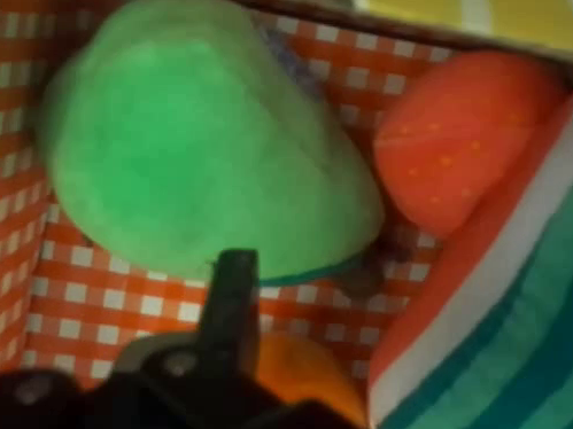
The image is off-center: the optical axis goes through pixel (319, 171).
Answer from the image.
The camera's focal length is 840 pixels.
Prompt: Using a camera-centered coordinate system with x right, y down, z forward, where is the green plushie, in centimeters?
Response: (-2.4, -0.3, 17.0)

